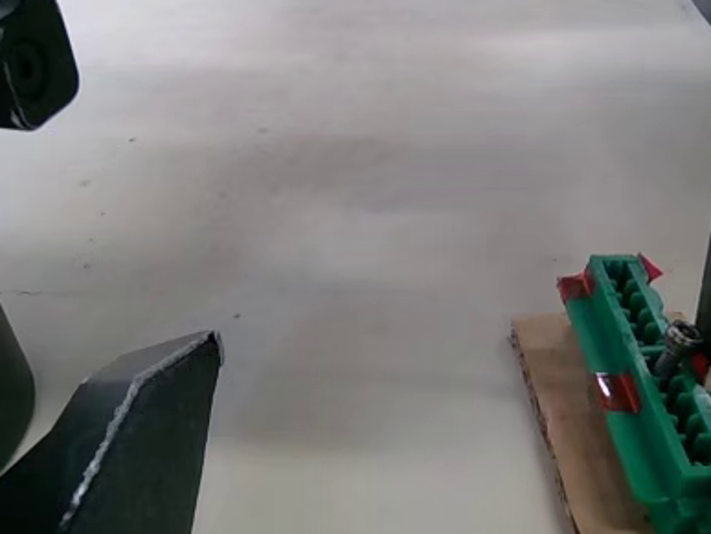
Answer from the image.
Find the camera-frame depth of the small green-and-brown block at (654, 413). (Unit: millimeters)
It's about 90 mm away.

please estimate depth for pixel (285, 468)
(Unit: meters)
Pixel (285, 468) sits about 0.103 m away.

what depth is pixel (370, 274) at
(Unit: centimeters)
It's 13.7 cm away.

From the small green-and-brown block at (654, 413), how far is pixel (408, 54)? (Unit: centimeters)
About 15.6 cm.

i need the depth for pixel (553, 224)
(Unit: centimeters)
About 14.9 cm.

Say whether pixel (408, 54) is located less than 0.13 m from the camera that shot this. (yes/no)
No

